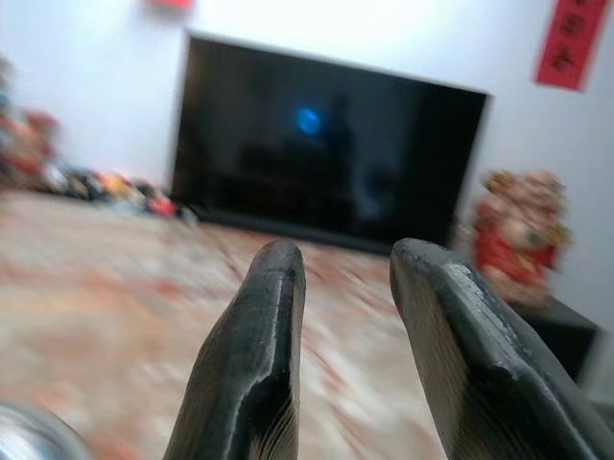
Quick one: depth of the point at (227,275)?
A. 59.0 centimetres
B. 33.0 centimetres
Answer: A.
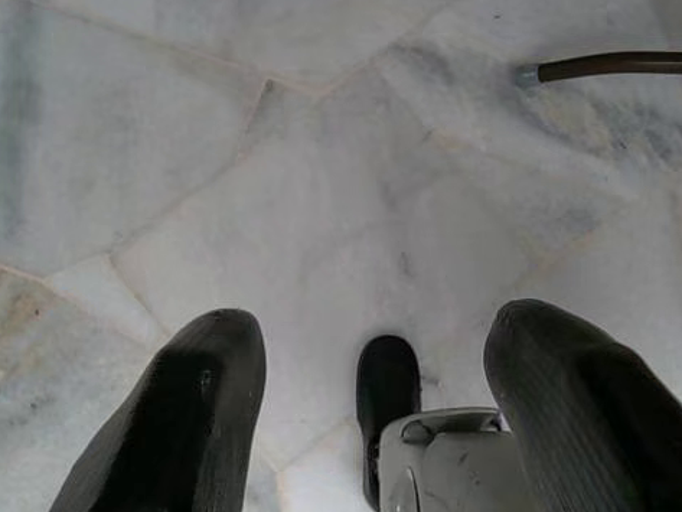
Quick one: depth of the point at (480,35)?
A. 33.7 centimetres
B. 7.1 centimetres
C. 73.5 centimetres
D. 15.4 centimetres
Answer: C.
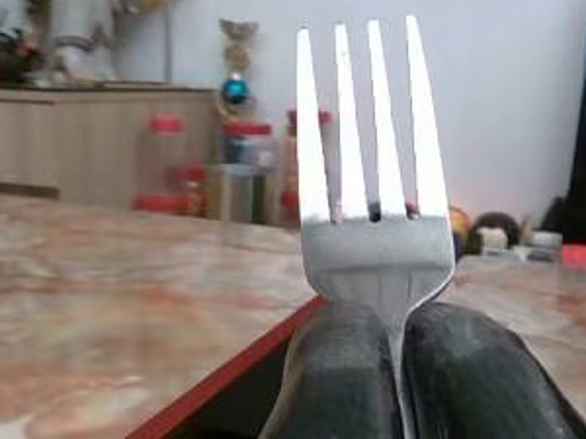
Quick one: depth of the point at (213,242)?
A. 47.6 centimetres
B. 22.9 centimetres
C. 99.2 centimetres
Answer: C.
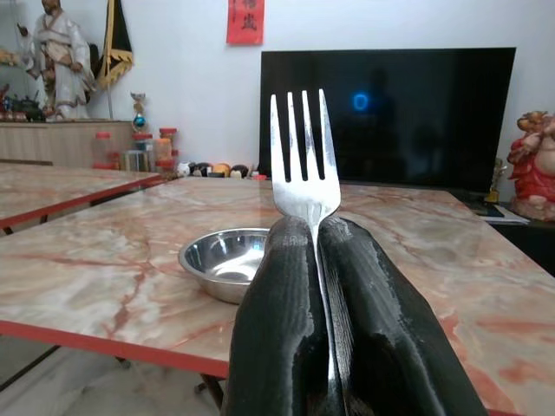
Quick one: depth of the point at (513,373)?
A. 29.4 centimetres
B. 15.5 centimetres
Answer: A.
